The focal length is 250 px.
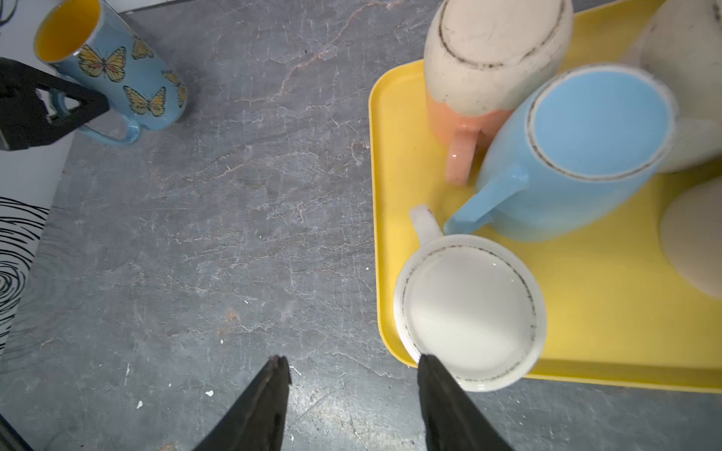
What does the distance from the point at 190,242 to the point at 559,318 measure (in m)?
0.40

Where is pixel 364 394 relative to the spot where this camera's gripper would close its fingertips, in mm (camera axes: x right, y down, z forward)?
(12, 97, 138)

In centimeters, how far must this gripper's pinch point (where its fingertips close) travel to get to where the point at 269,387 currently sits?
3.1

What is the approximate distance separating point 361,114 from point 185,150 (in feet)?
0.89

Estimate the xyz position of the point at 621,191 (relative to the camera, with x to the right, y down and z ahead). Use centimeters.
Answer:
(12.6, -1.4, 11.8)

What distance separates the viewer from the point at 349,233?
26.3 cm

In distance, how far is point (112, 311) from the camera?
36.8cm

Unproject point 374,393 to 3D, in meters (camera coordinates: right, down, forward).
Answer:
(0.020, 0.145, 0.229)

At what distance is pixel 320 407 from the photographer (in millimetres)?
244

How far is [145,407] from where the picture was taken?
0.32 metres

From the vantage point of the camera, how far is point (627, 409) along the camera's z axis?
6.81 inches

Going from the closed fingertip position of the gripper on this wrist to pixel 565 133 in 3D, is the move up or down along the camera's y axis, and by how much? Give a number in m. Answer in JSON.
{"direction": "up", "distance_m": 0.091}

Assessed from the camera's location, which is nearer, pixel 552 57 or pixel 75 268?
pixel 552 57

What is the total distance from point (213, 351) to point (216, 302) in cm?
5.2

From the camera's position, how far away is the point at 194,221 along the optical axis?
1.121ft

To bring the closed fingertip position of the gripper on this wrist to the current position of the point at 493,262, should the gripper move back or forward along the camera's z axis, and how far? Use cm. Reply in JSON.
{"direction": "forward", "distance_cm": 4.6}

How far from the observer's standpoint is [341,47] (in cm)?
30.6

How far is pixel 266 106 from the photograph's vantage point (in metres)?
0.33

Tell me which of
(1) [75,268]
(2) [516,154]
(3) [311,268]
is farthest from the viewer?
(1) [75,268]

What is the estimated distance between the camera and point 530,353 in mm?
129

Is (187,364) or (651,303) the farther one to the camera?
(187,364)

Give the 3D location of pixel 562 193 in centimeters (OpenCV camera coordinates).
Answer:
(10.4, -1.4, 12.5)

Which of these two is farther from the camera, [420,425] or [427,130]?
[427,130]

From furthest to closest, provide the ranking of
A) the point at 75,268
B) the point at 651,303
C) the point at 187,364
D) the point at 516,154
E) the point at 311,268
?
the point at 75,268 > the point at 187,364 > the point at 311,268 > the point at 651,303 > the point at 516,154

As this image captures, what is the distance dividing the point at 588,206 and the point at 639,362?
13.1 centimetres

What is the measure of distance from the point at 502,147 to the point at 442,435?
13.8 centimetres

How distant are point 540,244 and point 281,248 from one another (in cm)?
24.9
